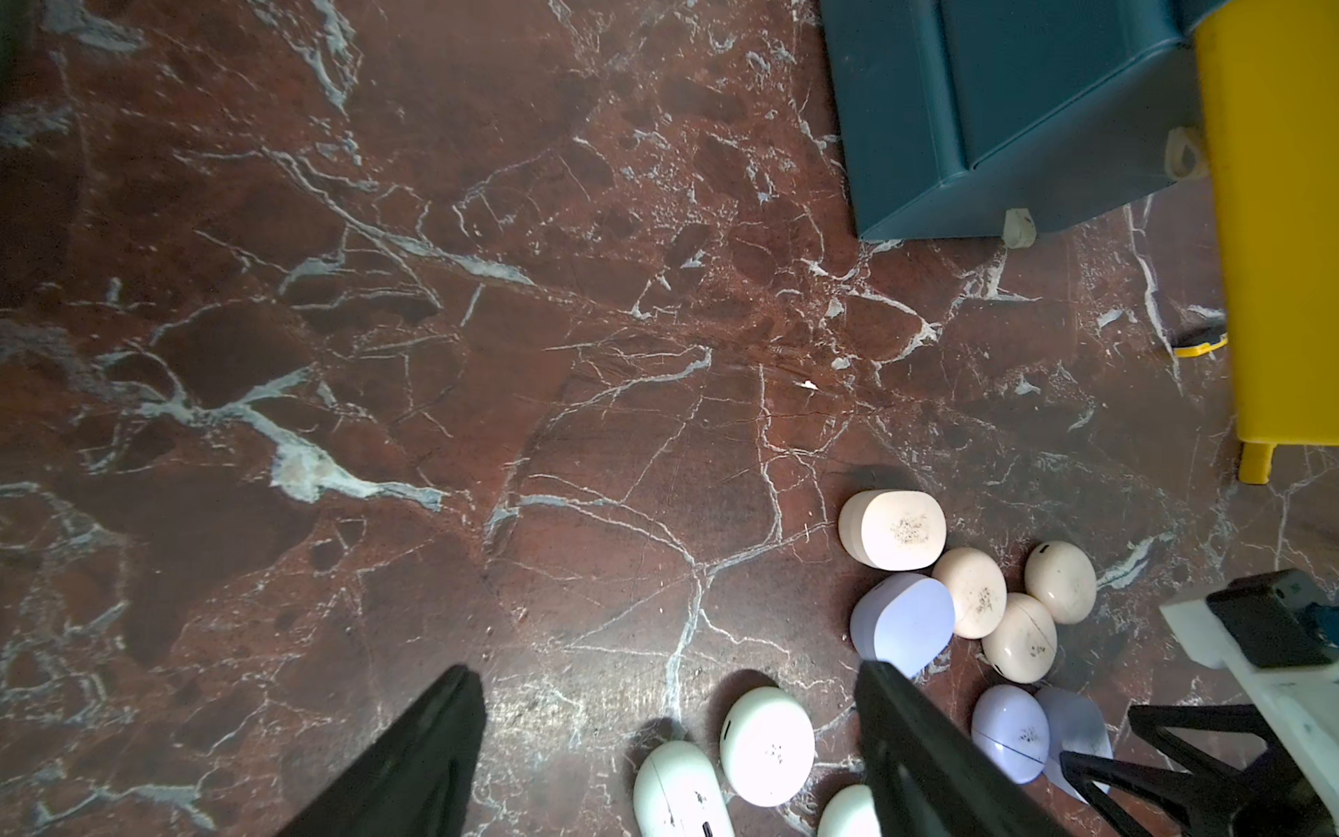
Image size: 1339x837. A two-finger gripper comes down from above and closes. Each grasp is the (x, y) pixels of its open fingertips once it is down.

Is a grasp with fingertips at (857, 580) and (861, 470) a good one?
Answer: Yes

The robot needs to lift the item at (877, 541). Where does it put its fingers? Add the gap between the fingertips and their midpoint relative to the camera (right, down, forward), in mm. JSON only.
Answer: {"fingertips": [[829, 571], [922, 476]], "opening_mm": 85, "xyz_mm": [123, 58, 276]}

